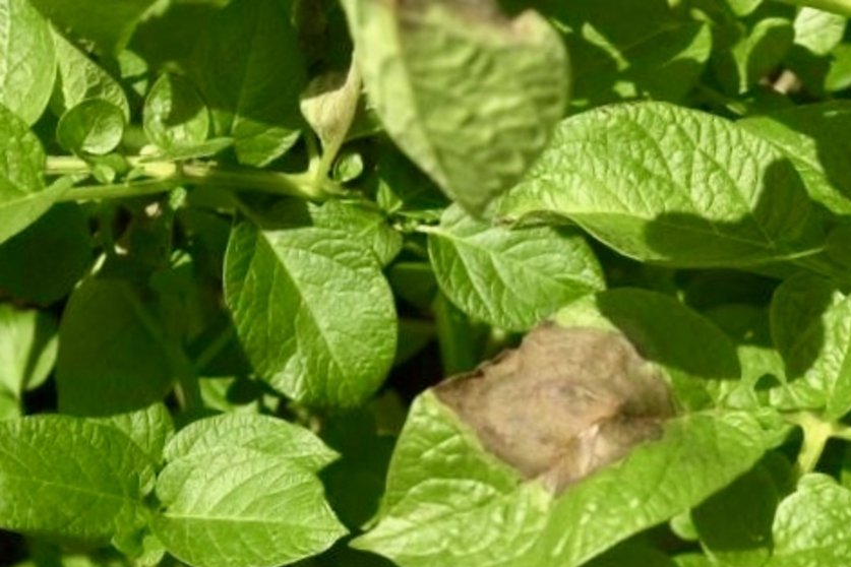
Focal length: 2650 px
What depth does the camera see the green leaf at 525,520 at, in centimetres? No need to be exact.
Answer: 39
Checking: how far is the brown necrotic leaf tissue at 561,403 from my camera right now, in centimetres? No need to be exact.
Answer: 40
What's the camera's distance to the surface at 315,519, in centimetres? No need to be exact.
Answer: 43
